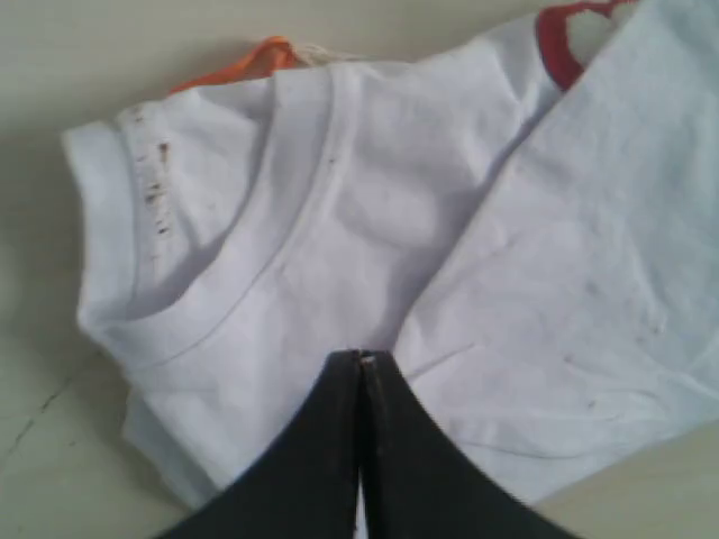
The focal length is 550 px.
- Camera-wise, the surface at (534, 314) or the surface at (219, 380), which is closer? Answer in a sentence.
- The surface at (219, 380) is closer.
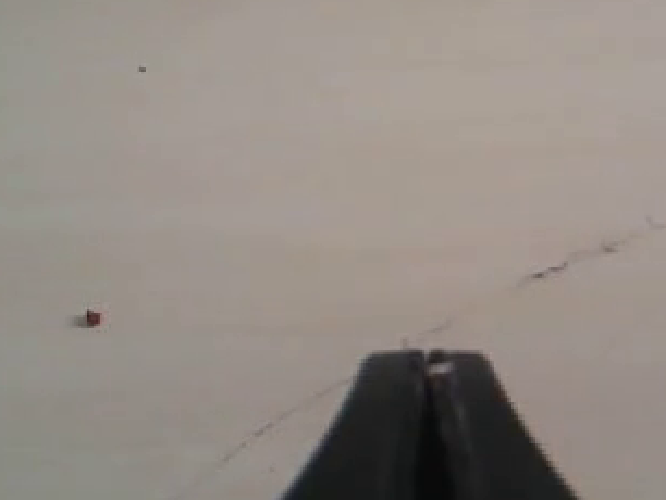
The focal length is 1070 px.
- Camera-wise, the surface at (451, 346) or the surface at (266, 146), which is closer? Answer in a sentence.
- The surface at (451, 346) is closer.
